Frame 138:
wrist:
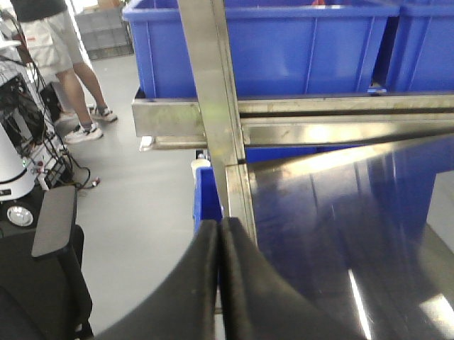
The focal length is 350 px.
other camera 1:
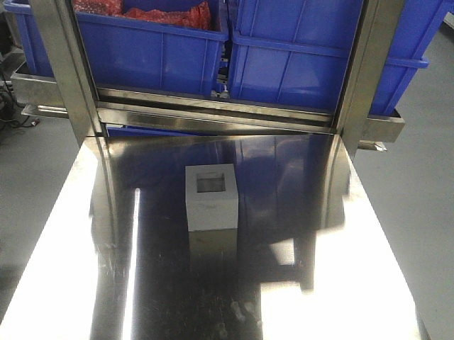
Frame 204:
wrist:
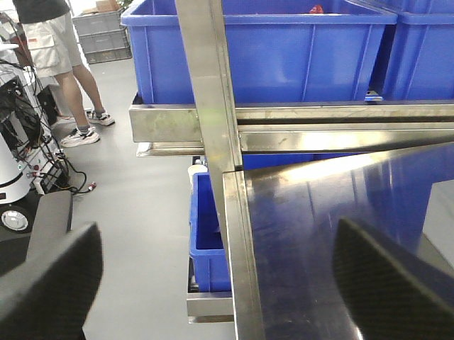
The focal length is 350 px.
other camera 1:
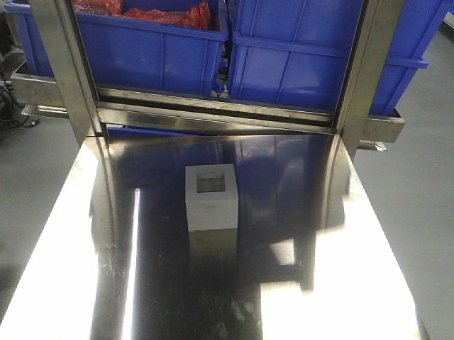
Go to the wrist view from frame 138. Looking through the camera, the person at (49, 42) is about 214.0 cm away.
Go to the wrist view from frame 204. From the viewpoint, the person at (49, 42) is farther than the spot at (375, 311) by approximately 206.4 cm.
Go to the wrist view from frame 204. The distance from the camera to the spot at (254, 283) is 41.6 cm.
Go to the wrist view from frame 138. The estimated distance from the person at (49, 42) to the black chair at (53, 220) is 172.1 cm.
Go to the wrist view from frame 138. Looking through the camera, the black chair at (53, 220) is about 78.2 cm away.
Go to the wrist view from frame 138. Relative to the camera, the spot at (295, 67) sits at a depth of 64.5 cm.
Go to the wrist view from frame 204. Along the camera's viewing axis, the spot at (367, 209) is 50.0 cm out.
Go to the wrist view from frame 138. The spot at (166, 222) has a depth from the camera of 171.4 cm.
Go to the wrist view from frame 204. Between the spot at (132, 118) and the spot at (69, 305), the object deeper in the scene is the spot at (132, 118).
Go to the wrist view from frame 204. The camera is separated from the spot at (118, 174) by 215.8 cm.
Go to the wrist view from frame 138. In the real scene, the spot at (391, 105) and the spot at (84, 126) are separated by 236.1 cm, point to point.
